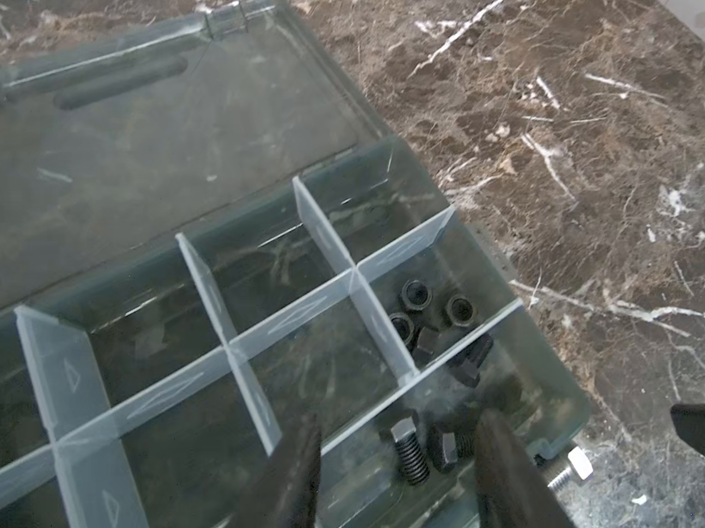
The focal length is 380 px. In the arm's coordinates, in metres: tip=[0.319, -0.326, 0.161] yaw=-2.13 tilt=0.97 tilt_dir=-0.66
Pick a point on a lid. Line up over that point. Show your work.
Lid: pixel (34, 168)
Spot straight below the gripper: (360, 440)
Gap right in the picture ~ -0.235 m
Gap up in the picture ~ 0.160 m
Picture right, in the arm's axes = (cos(yaw), sin(yaw)) = (cos(-2.13), sin(-2.13)) = (-0.531, -0.848)
Picture up, in the arm's axes = (-sin(yaw), cos(yaw)) = (0.848, -0.531)
Move = gap right * picture right + gap up * picture up = -0.235 * (-0.531, -0.848) + 0.160 * (0.848, -0.531) = (0.260, 0.114) m
Target = tip + move = (0.319, -0.326) + (0.260, 0.114) = (0.579, -0.212) m
Distance to move = sqrt(0.260**2 + 0.114**2) = 0.284 m
Already lined up (within 0.02 m)? 0.284 >= 0.02, so no
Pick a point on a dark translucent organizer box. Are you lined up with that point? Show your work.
Dark translucent organizer box: pixel (98, 386)
Spot straight below the gripper: (360, 440)
Gap right in the picture ~ -0.146 m
Gap up in the picture ~ 0.026 m
Picture right, in the arm's axes = (cos(yaw), sin(yaw)) = (cos(-2.13), sin(-2.13)) = (-0.531, -0.848)
Picture up, in the arm's axes = (-sin(yaw), cos(yaw)) = (0.848, -0.531)
Move = gap right * picture right + gap up * picture up = -0.146 * (-0.531, -0.848) + 0.026 * (0.848, -0.531) = (0.100, 0.110) m
Target = tip + move = (0.319, -0.326) + (0.100, 0.110) = (0.419, -0.216) m
Distance to move = sqrt(0.100**2 + 0.110**2) = 0.149 m
Lined up (within 0.02 m)? 0.149 >= 0.02, so no
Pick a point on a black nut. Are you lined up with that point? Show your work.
Black nut: pixel (415, 295)
Spot straight below the gripper: (360, 440)
Gap right in the picture ~ 0.035 m
Gap up in the picture ~ 0.082 m
Picture right, in the arm's axes = (cos(yaw), sin(yaw)) = (cos(-2.13), sin(-2.13)) = (-0.531, -0.848)
Picture up, in the arm's axes = (-sin(yaw), cos(yaw)) = (0.848, -0.531)
Move = gap right * picture right + gap up * picture up = 0.035 * (-0.531, -0.848) + 0.082 * (0.848, -0.531) = (0.051, -0.073) m
Target = tip + move = (0.319, -0.326) + (0.051, -0.073) = (0.370, -0.399) m
Distance to move = sqrt(0.051**2 + (-0.073)**2) = 0.089 m
Lined up (within 0.02 m)? 0.089 >= 0.02, so no
